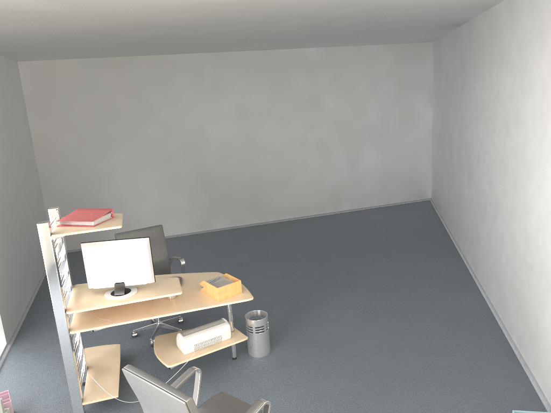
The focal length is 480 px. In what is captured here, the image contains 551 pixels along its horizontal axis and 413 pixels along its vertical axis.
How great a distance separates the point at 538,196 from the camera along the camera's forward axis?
355 cm

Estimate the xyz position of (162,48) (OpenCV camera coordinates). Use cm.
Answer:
(-155, -217, 655)

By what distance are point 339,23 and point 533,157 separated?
257cm

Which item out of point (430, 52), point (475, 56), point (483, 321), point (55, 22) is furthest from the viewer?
point (430, 52)

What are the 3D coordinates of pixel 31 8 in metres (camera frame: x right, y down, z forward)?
(-1.66, -1.34, 3.24)

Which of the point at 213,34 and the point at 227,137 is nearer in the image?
the point at 213,34

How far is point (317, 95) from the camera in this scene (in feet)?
27.6

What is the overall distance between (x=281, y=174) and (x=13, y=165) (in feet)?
13.9

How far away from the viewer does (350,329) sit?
4.72 meters

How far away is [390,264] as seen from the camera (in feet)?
20.6

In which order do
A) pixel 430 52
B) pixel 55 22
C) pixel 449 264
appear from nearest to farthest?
1. pixel 55 22
2. pixel 449 264
3. pixel 430 52

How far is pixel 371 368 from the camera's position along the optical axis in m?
4.05

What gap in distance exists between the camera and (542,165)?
11.4 feet

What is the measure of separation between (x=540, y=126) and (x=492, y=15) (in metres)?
1.82

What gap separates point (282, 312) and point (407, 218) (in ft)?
13.1

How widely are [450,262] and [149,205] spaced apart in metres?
4.78

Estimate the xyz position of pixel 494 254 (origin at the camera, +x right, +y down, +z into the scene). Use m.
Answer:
(2.22, 0.49, 4.83)

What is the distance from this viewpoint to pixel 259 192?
8.48 metres

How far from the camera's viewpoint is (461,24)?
6.10 meters

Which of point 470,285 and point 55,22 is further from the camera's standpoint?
point 470,285

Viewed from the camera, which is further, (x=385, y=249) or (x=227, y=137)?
(x=227, y=137)

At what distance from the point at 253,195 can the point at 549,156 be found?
5.62 meters

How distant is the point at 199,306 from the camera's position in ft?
12.3
